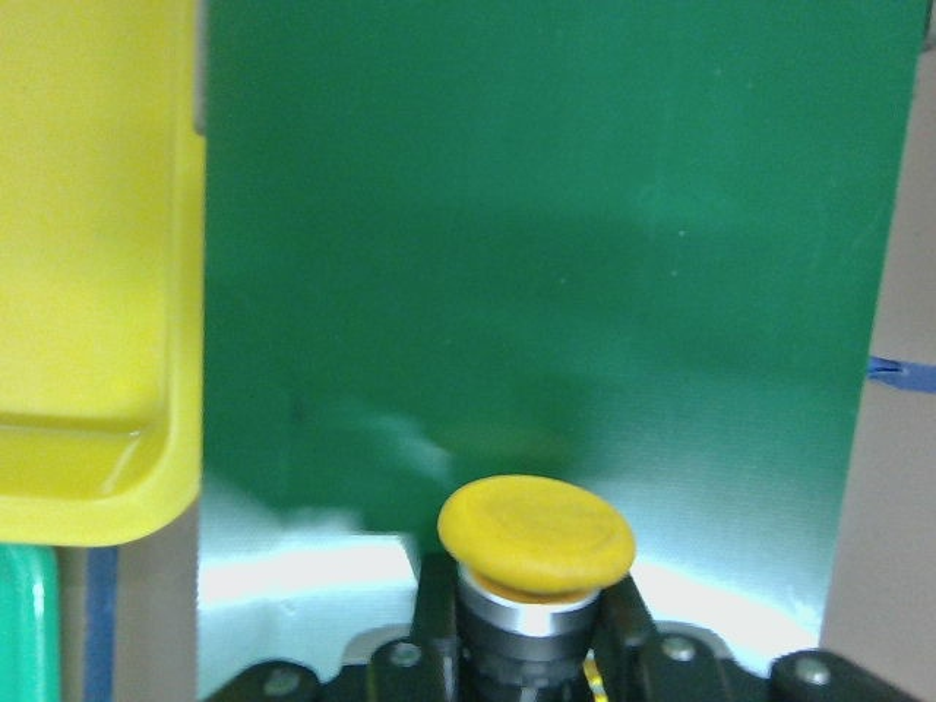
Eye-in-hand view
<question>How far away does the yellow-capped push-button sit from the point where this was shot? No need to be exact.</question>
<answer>134 mm</answer>
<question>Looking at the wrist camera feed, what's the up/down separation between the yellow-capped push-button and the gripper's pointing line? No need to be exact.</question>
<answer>up: 25 mm</answer>
